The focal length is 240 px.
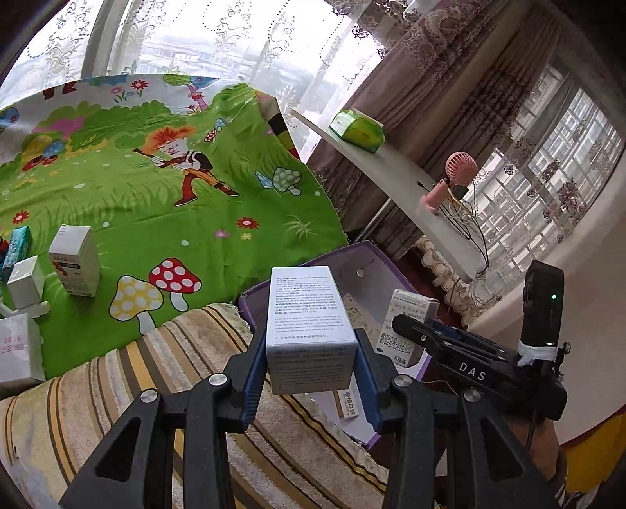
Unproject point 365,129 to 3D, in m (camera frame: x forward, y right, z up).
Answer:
(0.561, 0.154, 0.384)

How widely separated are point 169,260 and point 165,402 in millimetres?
230

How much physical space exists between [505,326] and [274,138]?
1510mm

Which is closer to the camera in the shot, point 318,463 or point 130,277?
point 318,463

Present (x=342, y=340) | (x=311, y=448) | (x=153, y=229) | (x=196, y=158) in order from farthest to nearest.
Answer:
(x=196, y=158) > (x=153, y=229) > (x=311, y=448) > (x=342, y=340)

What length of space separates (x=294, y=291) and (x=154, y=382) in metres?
0.112

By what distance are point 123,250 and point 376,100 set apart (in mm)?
952

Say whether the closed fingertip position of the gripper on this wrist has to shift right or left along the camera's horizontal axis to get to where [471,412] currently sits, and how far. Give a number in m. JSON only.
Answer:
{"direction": "right", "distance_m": 0.054}

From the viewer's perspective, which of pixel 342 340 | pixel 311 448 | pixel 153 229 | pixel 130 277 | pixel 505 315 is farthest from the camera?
pixel 505 315

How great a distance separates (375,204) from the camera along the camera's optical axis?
1.285 m

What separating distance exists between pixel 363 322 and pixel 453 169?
17.65 inches

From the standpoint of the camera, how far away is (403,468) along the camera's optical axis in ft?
0.135

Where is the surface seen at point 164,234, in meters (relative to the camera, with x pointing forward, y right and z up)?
(0.273, -0.188, 0.047)

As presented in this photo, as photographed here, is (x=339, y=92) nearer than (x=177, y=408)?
No

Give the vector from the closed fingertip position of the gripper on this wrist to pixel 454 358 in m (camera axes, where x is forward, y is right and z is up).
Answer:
(0.005, 0.100, -0.025)

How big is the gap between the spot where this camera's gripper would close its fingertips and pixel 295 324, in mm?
20

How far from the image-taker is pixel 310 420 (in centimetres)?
15.3

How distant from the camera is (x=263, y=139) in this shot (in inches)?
16.53

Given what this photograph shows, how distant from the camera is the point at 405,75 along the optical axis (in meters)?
0.647

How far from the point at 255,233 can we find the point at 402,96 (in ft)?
3.000

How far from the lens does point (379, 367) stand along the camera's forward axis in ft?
0.287

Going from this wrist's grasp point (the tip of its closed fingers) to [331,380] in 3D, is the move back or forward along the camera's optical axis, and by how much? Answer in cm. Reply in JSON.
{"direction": "back", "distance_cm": 2.0}

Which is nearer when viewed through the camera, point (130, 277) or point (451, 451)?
point (451, 451)

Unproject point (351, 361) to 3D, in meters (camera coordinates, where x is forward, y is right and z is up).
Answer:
(0.105, 0.020, -0.042)

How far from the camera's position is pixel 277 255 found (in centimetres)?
33.9

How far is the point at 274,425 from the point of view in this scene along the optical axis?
13.3 cm

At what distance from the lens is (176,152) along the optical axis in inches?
15.20
